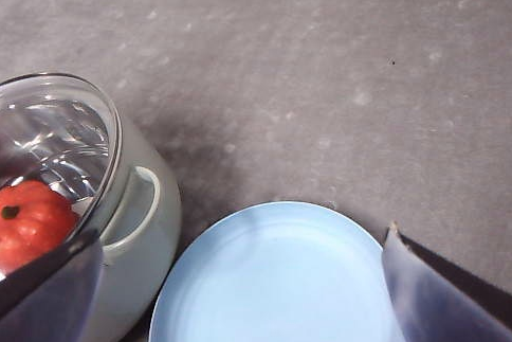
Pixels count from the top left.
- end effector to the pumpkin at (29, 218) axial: 226 mm
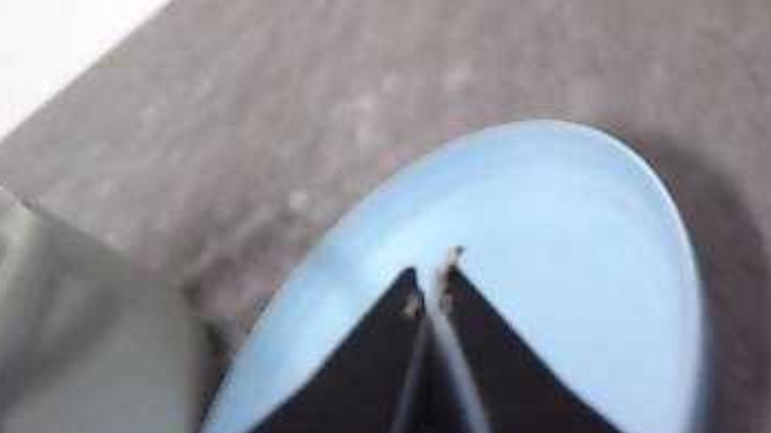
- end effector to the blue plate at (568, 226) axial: 166 mm
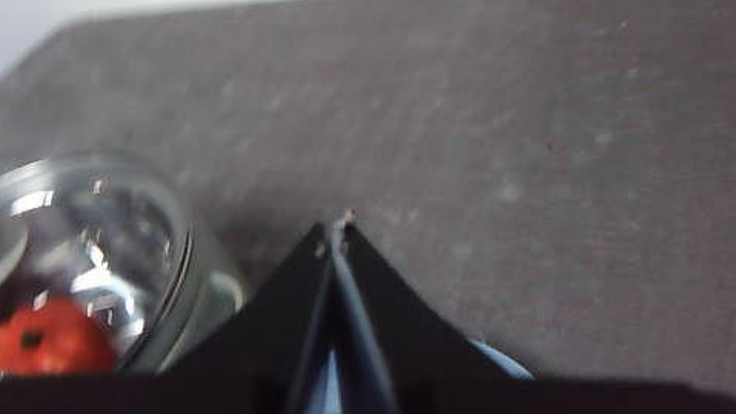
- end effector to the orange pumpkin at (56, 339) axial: 219 mm
